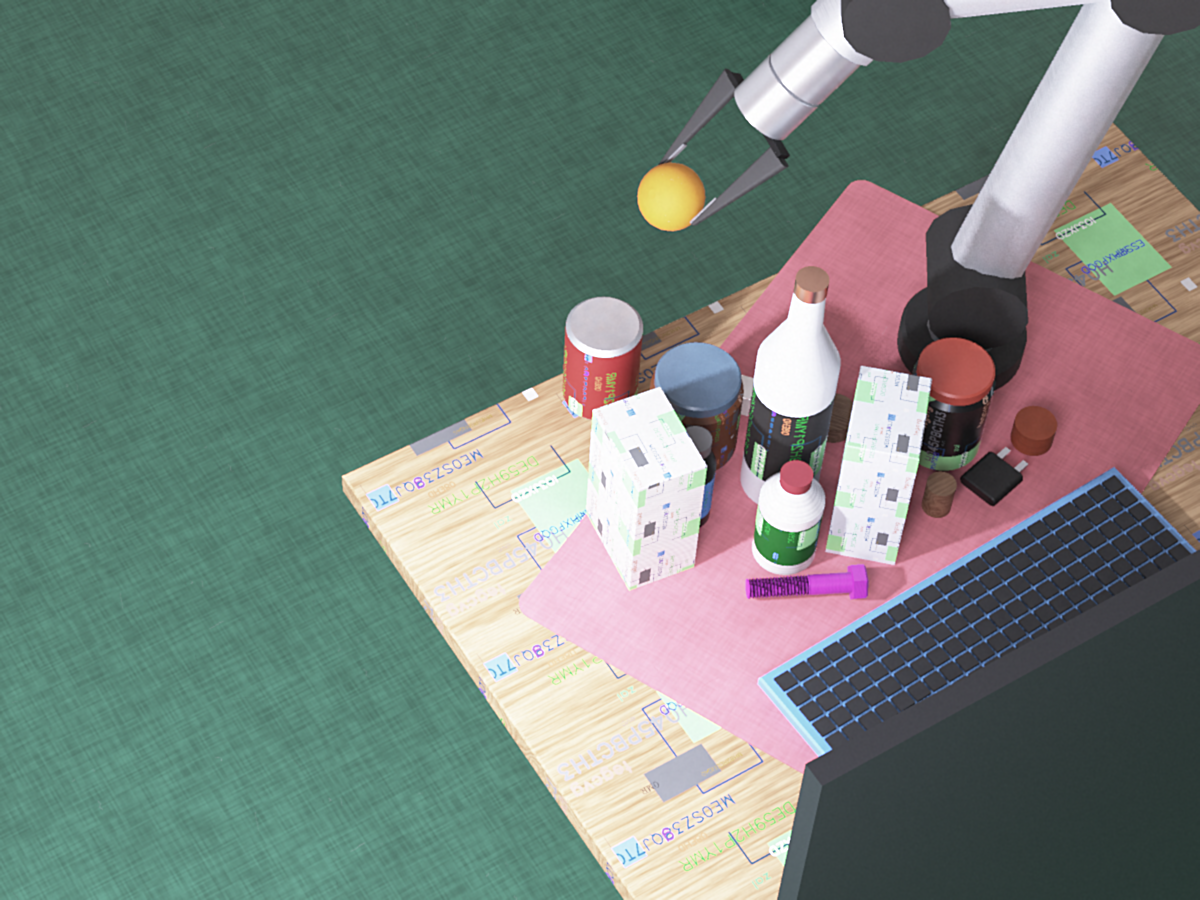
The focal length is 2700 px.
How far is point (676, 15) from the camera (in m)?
3.927
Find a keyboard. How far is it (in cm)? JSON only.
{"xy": [975, 611], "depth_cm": 251.4}
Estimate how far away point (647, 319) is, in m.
3.589
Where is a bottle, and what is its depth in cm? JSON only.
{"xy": [788, 520], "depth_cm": 248.1}
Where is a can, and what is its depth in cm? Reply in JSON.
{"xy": [601, 354], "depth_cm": 256.2}
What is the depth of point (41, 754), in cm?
316.3
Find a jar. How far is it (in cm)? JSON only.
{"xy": [704, 392], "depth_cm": 253.9}
